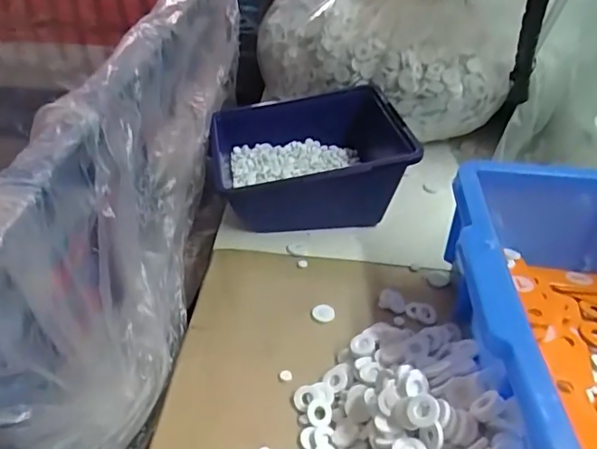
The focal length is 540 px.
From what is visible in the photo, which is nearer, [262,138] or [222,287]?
[222,287]

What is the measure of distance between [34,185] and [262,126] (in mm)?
312

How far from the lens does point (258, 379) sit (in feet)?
1.13

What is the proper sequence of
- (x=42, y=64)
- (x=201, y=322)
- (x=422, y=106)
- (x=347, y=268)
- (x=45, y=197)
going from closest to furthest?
1. (x=45, y=197)
2. (x=201, y=322)
3. (x=347, y=268)
4. (x=422, y=106)
5. (x=42, y=64)

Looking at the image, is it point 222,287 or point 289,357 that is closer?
point 289,357

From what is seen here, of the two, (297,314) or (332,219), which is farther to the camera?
(332,219)

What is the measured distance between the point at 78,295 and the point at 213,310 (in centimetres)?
11.2

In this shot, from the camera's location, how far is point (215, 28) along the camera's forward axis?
55.4cm

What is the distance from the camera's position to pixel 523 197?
39.0 centimetres

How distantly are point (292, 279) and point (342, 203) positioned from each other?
7.7cm

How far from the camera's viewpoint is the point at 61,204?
0.862 ft

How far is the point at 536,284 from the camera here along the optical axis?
0.38 m

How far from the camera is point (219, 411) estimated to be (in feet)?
1.06

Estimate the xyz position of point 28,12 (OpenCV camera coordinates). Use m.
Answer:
(-0.337, -0.265, 0.678)

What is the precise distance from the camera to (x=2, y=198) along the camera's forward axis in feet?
0.73

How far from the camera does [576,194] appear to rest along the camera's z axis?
384mm

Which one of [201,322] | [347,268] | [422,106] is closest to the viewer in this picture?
[201,322]

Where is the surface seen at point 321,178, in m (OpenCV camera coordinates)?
(0.018, -0.035, 0.416)

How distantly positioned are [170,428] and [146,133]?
7.64 inches

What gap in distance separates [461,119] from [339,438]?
35.2 centimetres

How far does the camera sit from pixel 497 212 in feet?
1.31

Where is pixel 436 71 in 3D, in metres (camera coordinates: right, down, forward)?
(0.130, -0.145, 0.514)

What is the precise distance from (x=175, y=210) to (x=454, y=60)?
0.987 feet
